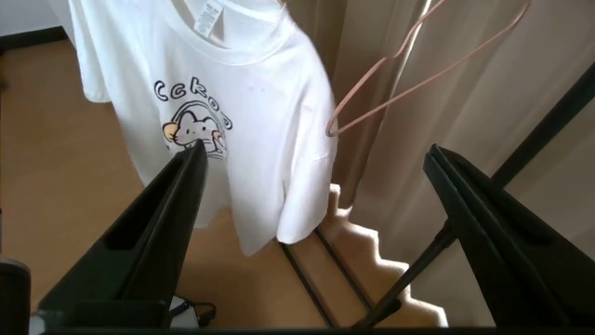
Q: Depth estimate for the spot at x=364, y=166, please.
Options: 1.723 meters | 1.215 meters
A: 1.215 meters
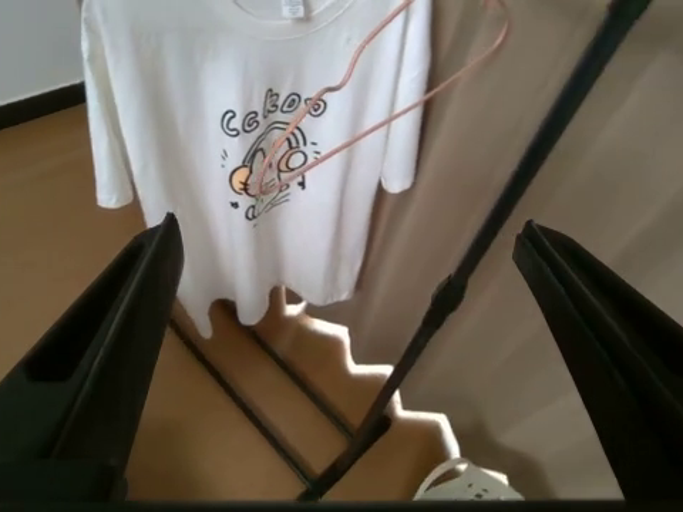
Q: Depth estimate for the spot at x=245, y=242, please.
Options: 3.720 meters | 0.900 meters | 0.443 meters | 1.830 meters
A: 0.900 meters
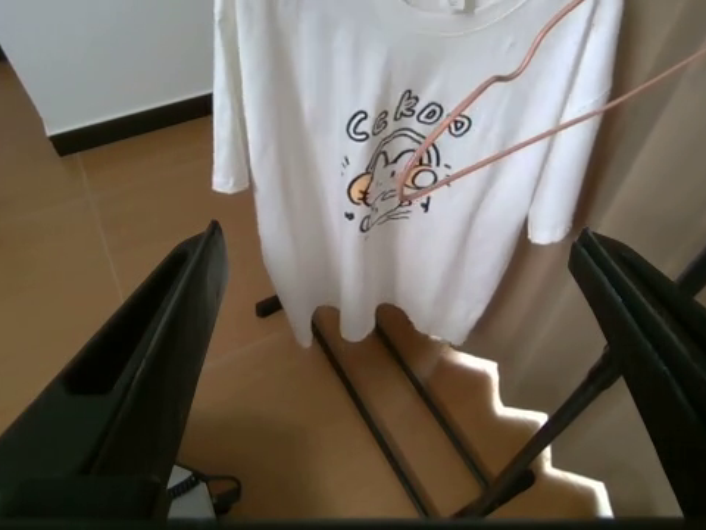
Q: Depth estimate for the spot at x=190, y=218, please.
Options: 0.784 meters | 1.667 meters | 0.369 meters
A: 1.667 meters
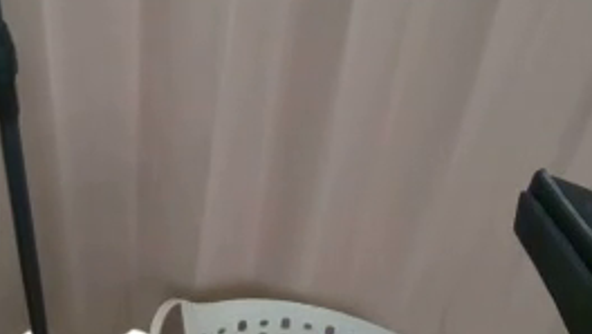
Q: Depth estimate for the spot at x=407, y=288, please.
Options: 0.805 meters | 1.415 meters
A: 1.415 meters
